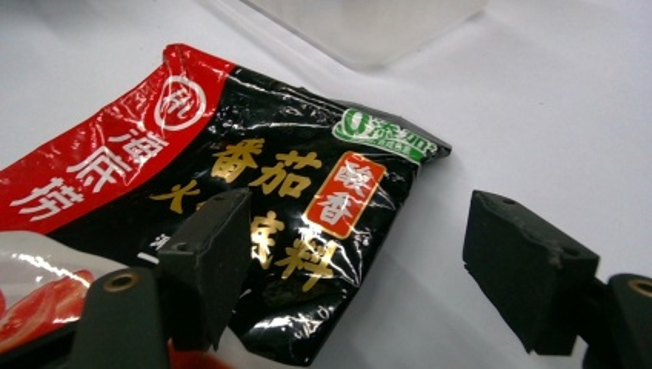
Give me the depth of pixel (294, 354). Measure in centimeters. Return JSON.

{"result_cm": 9.3}

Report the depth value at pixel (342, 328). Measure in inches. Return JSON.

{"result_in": 4.7}

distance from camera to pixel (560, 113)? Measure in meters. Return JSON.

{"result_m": 0.177}

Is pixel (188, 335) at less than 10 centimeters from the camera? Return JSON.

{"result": true}

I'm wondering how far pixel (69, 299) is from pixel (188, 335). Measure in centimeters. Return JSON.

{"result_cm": 5.3}

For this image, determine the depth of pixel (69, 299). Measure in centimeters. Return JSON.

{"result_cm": 9.3}

